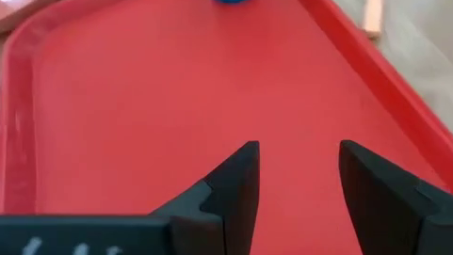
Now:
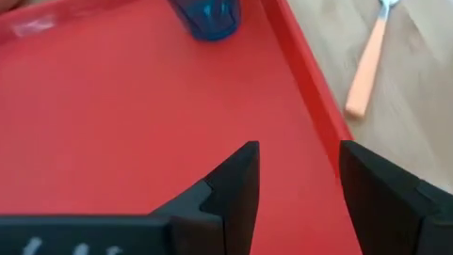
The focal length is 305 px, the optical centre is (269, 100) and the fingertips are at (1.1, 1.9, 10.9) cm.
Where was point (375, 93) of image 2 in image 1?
[386, 20]
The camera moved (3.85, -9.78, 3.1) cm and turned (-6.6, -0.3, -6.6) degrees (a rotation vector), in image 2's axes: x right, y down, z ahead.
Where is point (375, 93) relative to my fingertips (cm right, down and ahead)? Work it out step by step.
Match in image 1: (386, 20)
Lens distortion: small
Without the rotation = (386, 20) rotated by (6.6, 0.3, 6.6) degrees = (403, -4)
Parallax in y = -4 - 93 = -97 px
Pixels from centre = -4 - 100 = -104 px
Depth = (focal length · move down - pixels from centre · move ahead) / parallax = (305 · (-9.78) - (-104) · 3.1) / (-97) = (-2982.9 - (-322.4)) / (-97) = -2660.5 / (-97) = 27.4 cm
Right of the camera = (x - centre x) · depth / focal length = (375 - 269) · 27.4 / 305 = 9.5 cm
Down from the camera = (y - centre y) · depth / focal length = (93 - 100) · 27.4 / 305 = -0.6 cm
Offset = (right, down, depth) - fingertips = (9.5, -0.6, 27.4) - (1.1, 1.9, 10.9) = (8.4, -2.5, 16.5) cm
Between the fingers? no
